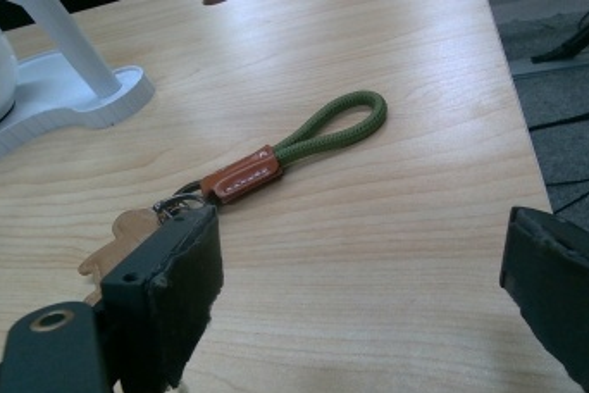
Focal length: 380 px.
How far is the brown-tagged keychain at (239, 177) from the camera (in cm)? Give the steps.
Actual size ≈ 16.7 cm
Endpoints: (82, 273), (378, 93)
Size in pixels = √((378 - 82)² + (273 - 93)²) = 346 px
Distance from the camera = focal length × actual size / size in pixels = 380 × 16.7 / 346 = 18.3 cm
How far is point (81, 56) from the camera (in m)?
0.254
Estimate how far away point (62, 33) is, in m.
0.243
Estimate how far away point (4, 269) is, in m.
0.198
